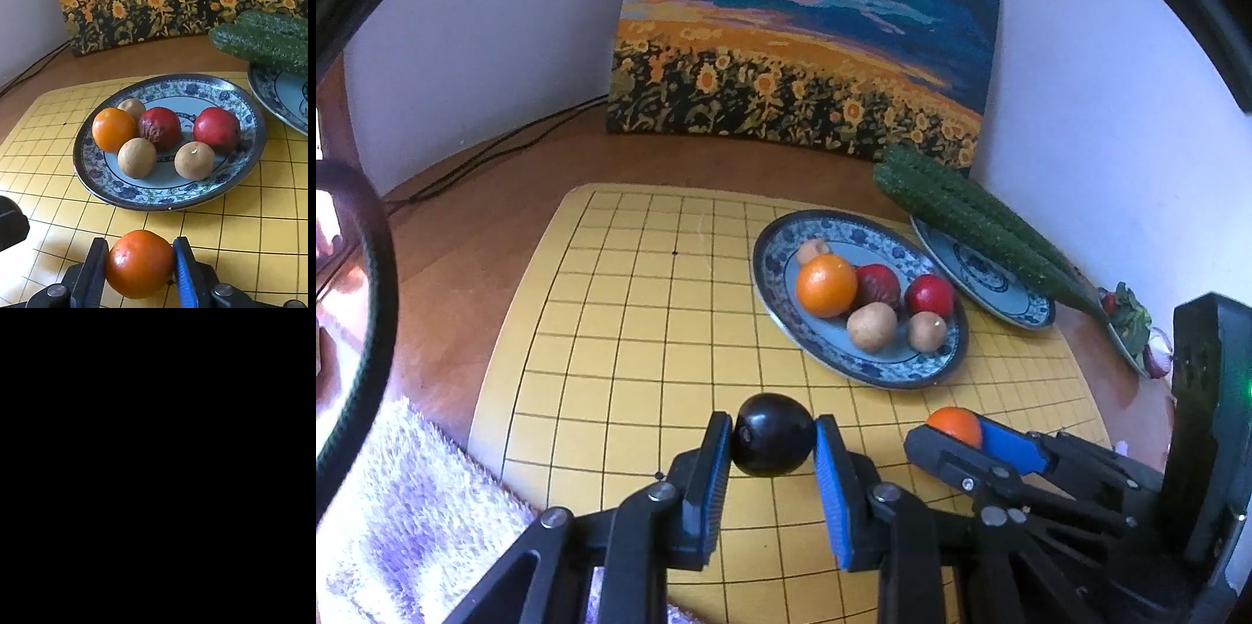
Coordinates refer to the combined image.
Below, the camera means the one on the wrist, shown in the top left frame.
Width across the round orange tangerine at (139, 262), please. Use centimetres. Tell me briefly.
Edge to edge, the round orange tangerine at (139, 262) spans 3.0 centimeters.
